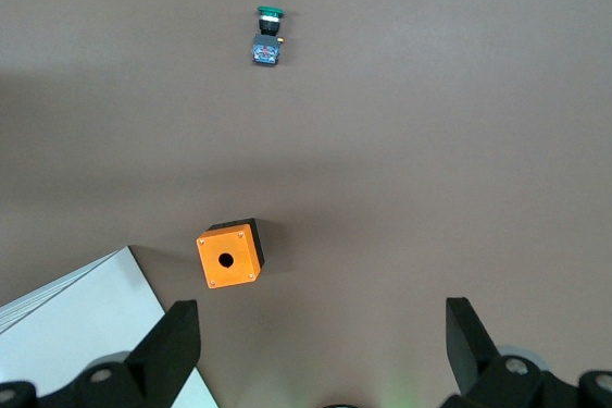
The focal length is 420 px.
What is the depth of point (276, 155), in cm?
64.4
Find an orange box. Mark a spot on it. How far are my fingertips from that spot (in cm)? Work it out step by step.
Where the fingertips would meet: pixel (322, 305), depth ~ 16.4 cm
Orange box: pixel (230, 250), depth ~ 60.3 cm
Ahead = object depth - fingertip depth = 60.3 - 16.4 = 43.9 cm
Right of the fingertips ~ -16.1 cm
Down from the fingertips ~ 8.2 cm
Total distance = sqrt(ahead**2 + right**2 + down**2) = sqrt(43.9**2 + (-16.1)**2 + 8.2**2) = 47.5 cm
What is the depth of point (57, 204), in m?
0.664
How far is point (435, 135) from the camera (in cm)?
63.2
